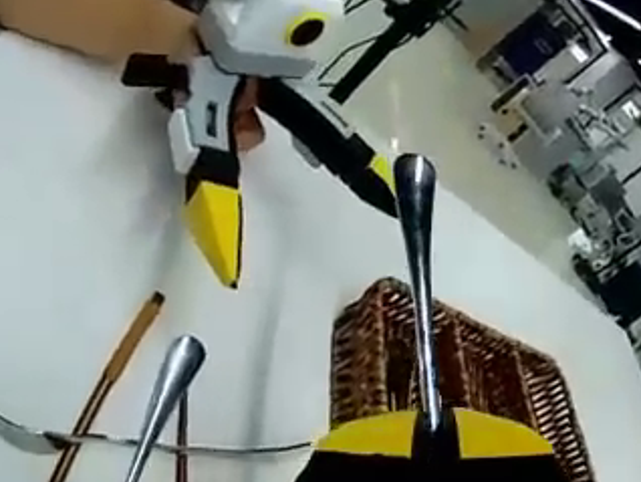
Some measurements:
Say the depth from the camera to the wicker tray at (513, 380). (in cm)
33.7
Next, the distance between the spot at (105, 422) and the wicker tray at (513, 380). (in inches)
12.7
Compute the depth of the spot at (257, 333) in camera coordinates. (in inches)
10.7
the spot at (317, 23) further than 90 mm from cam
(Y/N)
Y.
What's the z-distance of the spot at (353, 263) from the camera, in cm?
37.6
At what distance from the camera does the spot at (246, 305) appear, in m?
0.279
